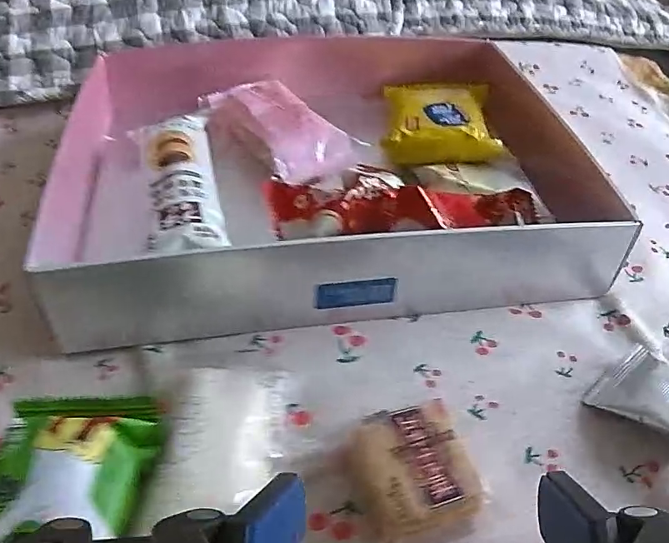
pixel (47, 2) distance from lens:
36.4 cm
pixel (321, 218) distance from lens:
25.6 cm
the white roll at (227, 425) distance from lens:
18.7 cm
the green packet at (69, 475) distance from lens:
15.5 cm
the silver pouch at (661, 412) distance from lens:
20.4 cm
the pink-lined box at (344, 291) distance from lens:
23.7 cm
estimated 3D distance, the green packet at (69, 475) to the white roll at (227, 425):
5.3 cm
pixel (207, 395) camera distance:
19.9 cm
